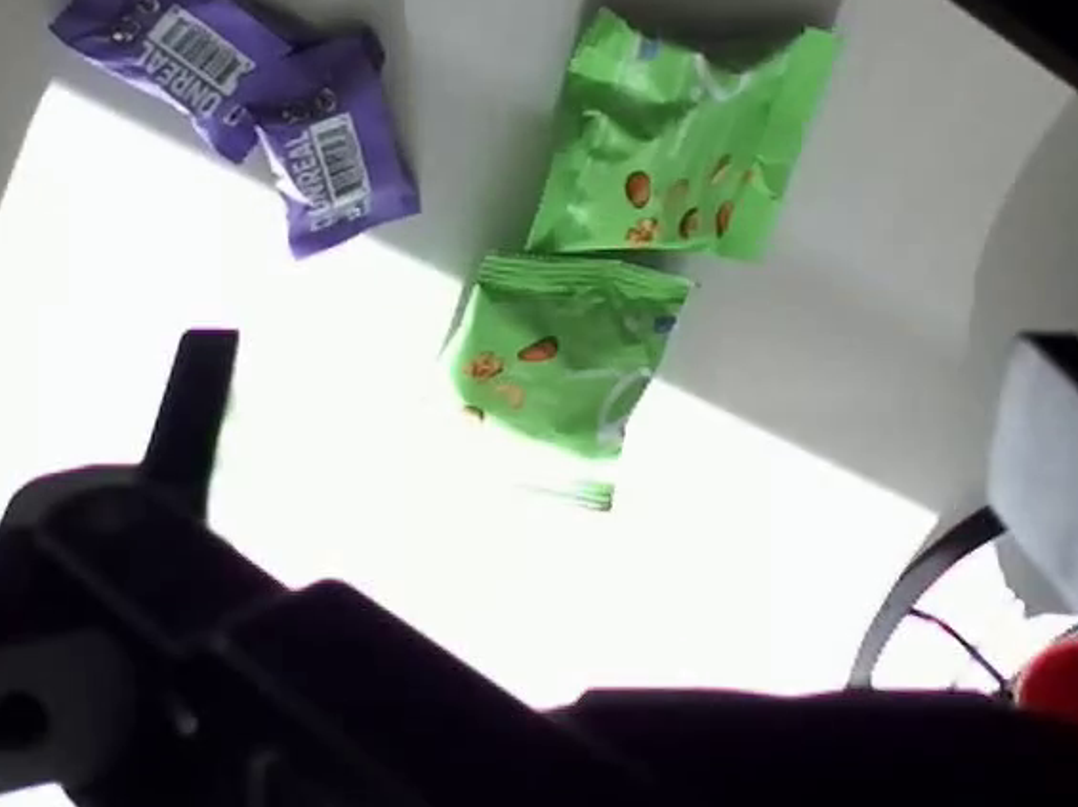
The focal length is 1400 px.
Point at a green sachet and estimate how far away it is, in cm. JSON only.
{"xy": [678, 126], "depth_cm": 45.8}
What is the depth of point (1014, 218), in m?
0.545
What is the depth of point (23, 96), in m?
0.429
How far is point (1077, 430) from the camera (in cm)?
14.2
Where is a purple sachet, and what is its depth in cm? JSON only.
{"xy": [321, 117], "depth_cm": 43.7}
